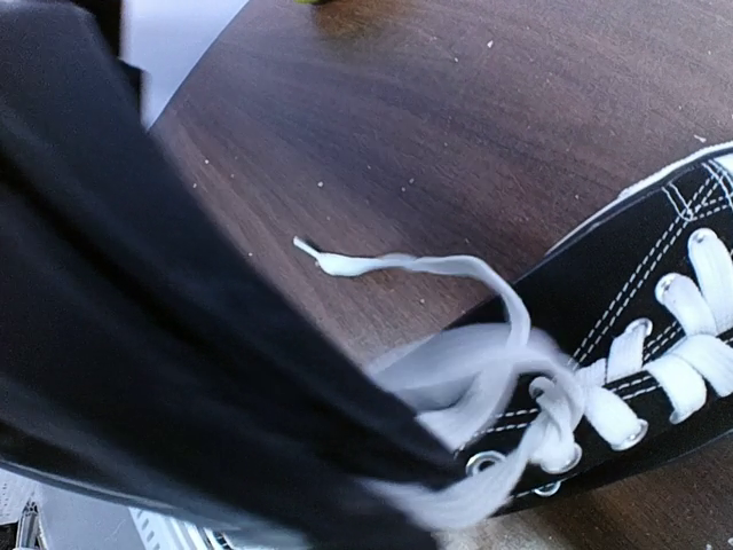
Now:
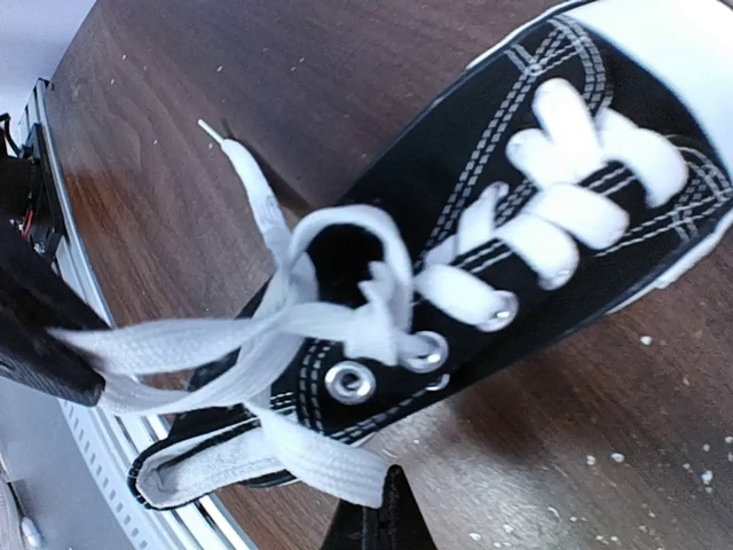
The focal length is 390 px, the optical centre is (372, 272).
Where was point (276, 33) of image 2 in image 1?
[380, 151]
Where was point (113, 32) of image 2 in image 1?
[192, 134]
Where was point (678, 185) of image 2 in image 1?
out of view
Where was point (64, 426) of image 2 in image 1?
[128, 524]
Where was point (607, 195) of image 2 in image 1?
out of view
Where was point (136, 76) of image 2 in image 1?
[223, 182]
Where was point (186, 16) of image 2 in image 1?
[274, 125]
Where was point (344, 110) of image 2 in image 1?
[463, 234]
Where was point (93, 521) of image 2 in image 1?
out of view
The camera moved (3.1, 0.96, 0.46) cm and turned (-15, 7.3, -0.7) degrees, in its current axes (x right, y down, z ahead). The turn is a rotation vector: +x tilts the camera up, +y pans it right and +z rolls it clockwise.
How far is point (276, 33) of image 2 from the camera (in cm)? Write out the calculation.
Match in image 1: (380, 151)
Lens distortion: too large to triangulate
Depth ≈ 17.2 cm
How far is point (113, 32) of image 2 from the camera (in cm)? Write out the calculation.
Match in image 1: (192, 134)
Lens distortion: too large to triangulate
Depth ≈ 25.8 cm
